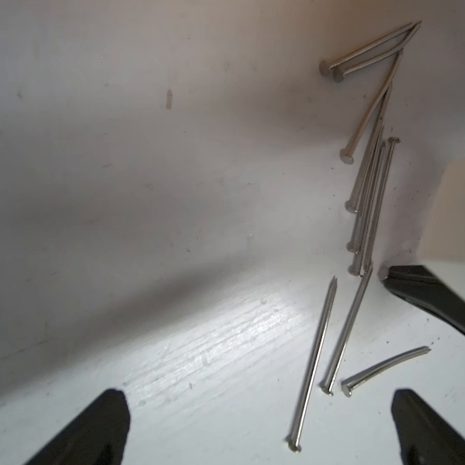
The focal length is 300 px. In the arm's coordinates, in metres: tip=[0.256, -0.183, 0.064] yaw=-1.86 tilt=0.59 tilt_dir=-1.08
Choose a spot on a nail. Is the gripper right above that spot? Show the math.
Nail: pixel (349, 384)
Going straight down, the gripper lands at: (215, 338)
Error right in the picture ≈ 0.080 m
Error up in the picture ≈ -0.039 m
Picture right, in the arm's axes = (cos(yaw), sin(yaw)) = (cos(-1.86), sin(-1.86)) = (-0.285, -0.958)
Picture up, in the arm's axes = (-sin(yaw), cos(yaw)) = (0.958, -0.285)
Move = error right * picture right + error up * picture up = 0.080 * (-0.285, -0.958) + (-0.039) * (0.958, -0.285) = (-0.060, -0.066) m
Target = tip + move = (0.256, -0.183) + (-0.060, -0.066) = (0.196, -0.249) m
Distance to move = sqrt((-0.060)^2 + (-0.066)^2) = 0.089 m
Lined up (within 0.02 m)? 0.089 >= 0.02, so no
